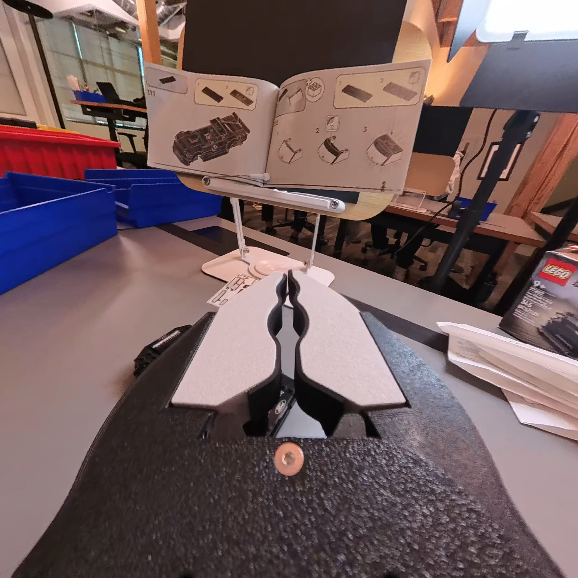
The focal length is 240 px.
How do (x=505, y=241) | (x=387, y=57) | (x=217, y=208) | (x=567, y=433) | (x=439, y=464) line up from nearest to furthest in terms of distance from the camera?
(x=439, y=464) < (x=567, y=433) < (x=387, y=57) < (x=217, y=208) < (x=505, y=241)

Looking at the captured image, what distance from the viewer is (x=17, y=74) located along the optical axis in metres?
4.570

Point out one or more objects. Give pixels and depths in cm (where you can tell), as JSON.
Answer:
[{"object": "Lego box", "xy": [546, 296], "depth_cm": 34.4}, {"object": "white stand", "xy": [267, 267]}, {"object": "grey table", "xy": [93, 313], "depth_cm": 31.6}, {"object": "open instruction booklet", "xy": [281, 125], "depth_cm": 31.7}, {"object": "black Lego build", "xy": [163, 343]}, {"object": "sticker sheet", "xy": [232, 290]}]

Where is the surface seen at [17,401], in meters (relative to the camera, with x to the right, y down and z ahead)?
(-0.235, 0.097, 0.209)

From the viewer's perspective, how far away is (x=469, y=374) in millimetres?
308

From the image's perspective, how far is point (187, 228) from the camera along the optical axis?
2.088 feet

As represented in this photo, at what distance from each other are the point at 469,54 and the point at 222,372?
716.7 centimetres

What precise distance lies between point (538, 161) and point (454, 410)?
269.5 cm

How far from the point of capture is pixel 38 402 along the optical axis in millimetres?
211

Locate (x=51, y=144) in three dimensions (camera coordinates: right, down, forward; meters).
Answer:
(-0.590, -0.359, 0.602)

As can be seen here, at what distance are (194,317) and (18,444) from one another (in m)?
0.186

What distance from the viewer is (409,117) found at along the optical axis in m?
0.248

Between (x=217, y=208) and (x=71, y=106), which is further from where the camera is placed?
(x=71, y=106)

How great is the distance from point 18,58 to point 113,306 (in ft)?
25.288

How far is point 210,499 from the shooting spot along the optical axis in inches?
1.73

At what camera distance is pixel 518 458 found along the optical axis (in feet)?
0.730

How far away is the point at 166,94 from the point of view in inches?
13.28

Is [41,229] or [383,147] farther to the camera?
[41,229]
